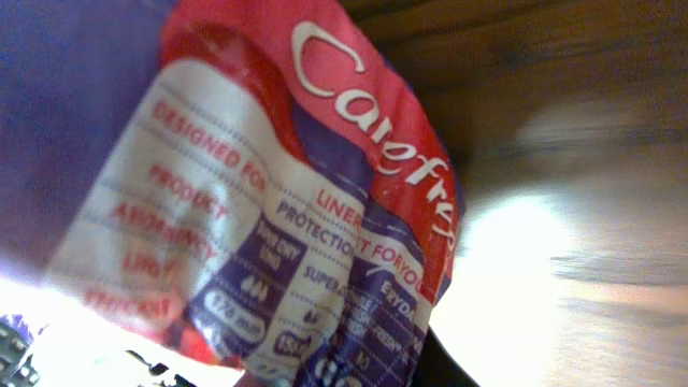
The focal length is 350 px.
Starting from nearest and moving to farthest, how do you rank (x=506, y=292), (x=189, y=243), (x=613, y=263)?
(x=189, y=243), (x=613, y=263), (x=506, y=292)

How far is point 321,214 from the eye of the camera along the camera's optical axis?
7.1 cm

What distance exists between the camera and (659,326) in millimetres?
86

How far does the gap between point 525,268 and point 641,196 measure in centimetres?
3.4

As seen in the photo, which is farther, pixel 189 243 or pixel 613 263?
pixel 613 263

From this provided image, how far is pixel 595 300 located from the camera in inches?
3.56

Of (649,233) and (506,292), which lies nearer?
(649,233)

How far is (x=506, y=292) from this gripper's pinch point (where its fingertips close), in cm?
5.1

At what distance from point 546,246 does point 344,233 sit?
0.177 feet

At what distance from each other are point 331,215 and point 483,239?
0.158ft

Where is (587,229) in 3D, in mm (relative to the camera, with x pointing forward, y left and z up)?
(80, -57, -9)

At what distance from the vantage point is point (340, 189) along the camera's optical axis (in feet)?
0.238

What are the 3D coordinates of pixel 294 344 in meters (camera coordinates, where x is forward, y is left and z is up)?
(0.066, 0.009, -0.029)

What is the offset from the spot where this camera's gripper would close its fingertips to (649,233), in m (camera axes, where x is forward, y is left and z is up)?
(-0.021, -0.066, 0.026)

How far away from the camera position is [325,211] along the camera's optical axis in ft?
0.233

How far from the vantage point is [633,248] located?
0.255ft

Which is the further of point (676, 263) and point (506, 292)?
point (506, 292)

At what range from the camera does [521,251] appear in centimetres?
9.2

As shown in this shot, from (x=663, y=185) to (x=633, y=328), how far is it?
0.047 m

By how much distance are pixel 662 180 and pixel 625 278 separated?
1.18 inches

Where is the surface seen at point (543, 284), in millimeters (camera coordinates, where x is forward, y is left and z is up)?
(95, -56, -25)

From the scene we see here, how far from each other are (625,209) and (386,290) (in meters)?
0.053

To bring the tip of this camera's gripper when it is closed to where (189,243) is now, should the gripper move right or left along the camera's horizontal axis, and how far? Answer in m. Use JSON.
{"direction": "left", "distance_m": 0.026}

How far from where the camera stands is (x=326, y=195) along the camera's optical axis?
0.234 ft

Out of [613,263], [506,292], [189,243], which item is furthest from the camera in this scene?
[506,292]

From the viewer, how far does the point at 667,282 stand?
79 mm
